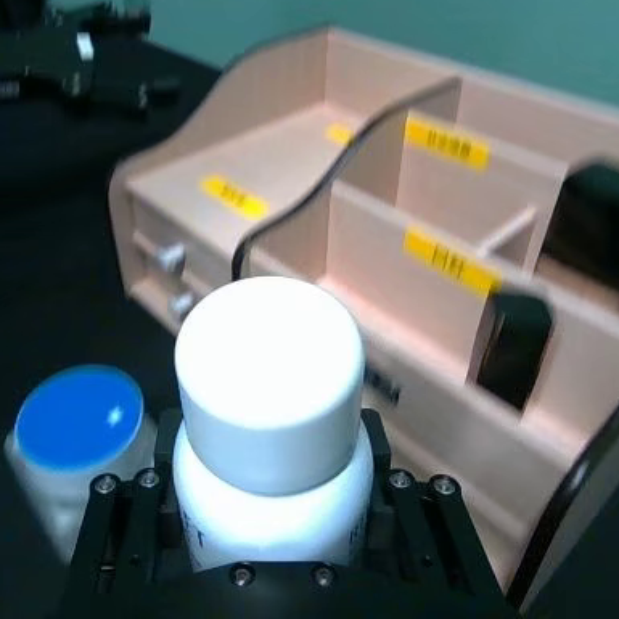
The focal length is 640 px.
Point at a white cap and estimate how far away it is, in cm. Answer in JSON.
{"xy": [306, 381], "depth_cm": 11.3}
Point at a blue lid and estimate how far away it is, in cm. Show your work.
Pixel: (81, 417)
Endpoints: (18, 418), (142, 418)
Size in the image = 142 - 18 = 124 px
Actual size ≈ 5.3 cm
Depth = focal length × actual size / size in the image = 640 × 5.3 / 124 = 27.4 cm
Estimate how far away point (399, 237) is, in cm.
29.9
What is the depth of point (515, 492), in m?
0.227
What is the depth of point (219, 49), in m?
0.764
